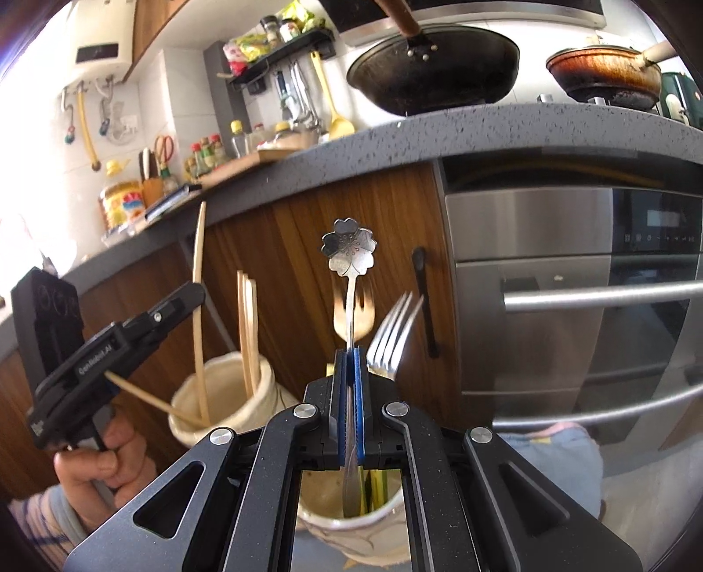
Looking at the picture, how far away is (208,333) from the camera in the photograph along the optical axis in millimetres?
515

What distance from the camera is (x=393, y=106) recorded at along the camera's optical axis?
1.390ft

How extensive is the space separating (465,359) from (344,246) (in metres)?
0.29

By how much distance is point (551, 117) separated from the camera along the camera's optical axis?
0.15 metres

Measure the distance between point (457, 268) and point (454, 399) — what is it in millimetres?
225

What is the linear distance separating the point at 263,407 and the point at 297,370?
0.39 meters

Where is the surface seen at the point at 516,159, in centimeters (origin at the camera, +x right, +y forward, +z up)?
(19.7, 25.1, 15.6)

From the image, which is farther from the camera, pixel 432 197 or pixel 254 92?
pixel 254 92

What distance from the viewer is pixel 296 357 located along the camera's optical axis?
484 millimetres

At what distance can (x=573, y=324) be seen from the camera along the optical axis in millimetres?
253

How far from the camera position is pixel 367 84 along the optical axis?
39.2cm

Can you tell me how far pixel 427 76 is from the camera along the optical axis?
0.32 metres

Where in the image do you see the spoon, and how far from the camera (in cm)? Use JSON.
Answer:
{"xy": [349, 251], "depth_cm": 12.6}

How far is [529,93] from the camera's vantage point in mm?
502

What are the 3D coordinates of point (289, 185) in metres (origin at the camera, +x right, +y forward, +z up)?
(-0.072, 0.292, 0.123)

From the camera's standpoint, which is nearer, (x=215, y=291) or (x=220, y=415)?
(x=220, y=415)

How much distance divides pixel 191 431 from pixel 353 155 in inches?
10.79

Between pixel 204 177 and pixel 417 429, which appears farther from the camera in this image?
pixel 204 177
